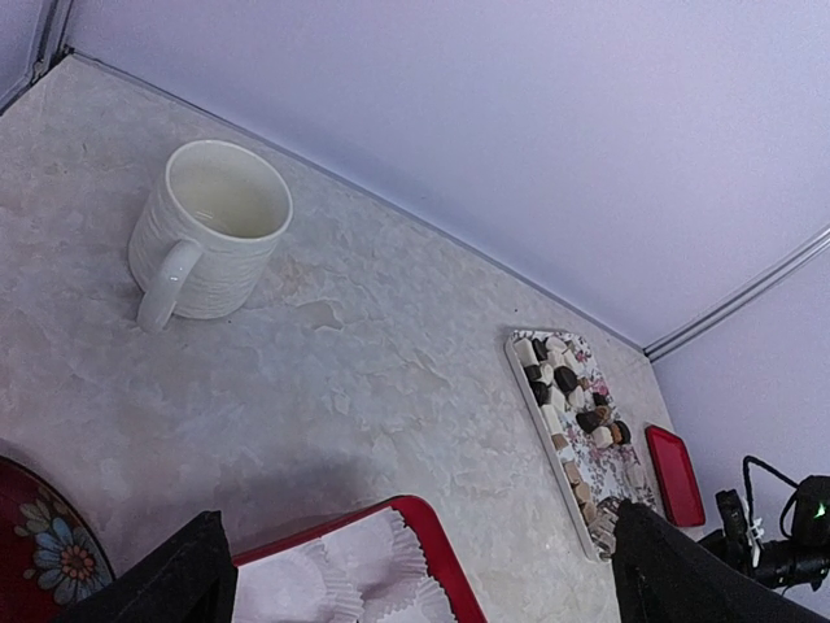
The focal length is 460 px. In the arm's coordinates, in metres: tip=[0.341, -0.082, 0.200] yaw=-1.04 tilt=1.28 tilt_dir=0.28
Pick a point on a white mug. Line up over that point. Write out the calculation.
White mug: pixel (217, 213)
Spot straight below the gripper: (204, 588)
Offset right in the image ≈ -0.064 m (measured parallel to the ground, though from here the point appears right of the landing spot)
Offset up in the image ≈ 0.244 m
Image right, in the arm's axes = (cos(yaw), sin(yaw)) = (cos(-1.04), sin(-1.04)) = (0.506, -0.862)
Image up, in the arm's axes = (-sin(yaw), cos(yaw)) = (0.862, 0.506)
Move = offset right * image right + offset up * image up = -0.064 * (0.506, -0.862) + 0.244 * (0.862, 0.506) = (0.178, 0.179) m
Target = tip + move = (0.341, -0.082) + (0.178, 0.179) = (0.519, 0.097) m
Distance to move = sqrt(0.178^2 + 0.179^2) = 0.252 m
Lined up to begin with (within 0.02 m)? 0.252 >= 0.02, so no
